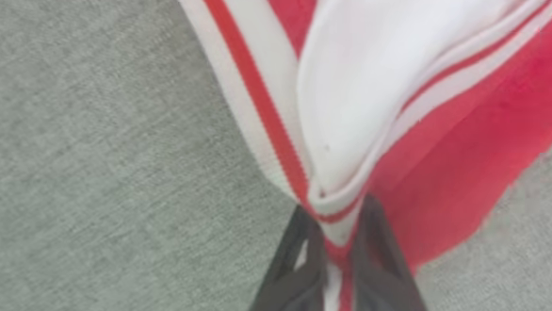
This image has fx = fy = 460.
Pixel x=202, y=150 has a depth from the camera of 0.146 m.
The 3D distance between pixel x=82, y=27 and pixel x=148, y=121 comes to 0.032 m.
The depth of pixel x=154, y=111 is 0.146 m.
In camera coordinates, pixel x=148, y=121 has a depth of 0.146 m.
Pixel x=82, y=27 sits 0.145 m from the camera.
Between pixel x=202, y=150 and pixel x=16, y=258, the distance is 0.066 m.
